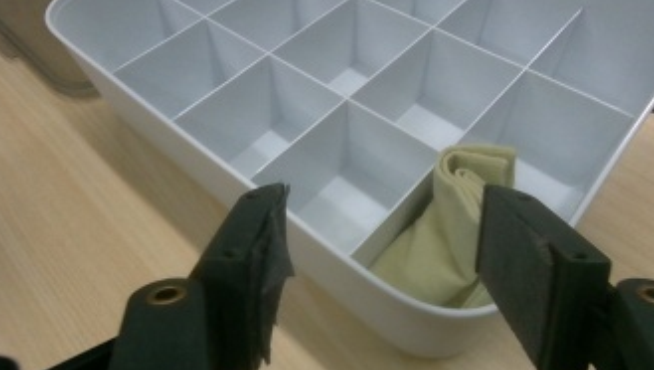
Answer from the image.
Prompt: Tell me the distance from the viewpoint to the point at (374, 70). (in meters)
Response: approximately 0.319 m

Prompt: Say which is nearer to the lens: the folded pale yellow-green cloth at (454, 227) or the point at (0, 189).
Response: the folded pale yellow-green cloth at (454, 227)

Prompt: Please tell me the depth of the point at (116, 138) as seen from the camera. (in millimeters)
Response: approximately 306 mm

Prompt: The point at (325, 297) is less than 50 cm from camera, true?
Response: yes

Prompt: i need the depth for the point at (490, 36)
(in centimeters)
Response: approximately 31.0 cm

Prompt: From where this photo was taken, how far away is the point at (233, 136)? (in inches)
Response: approximately 11.0 in

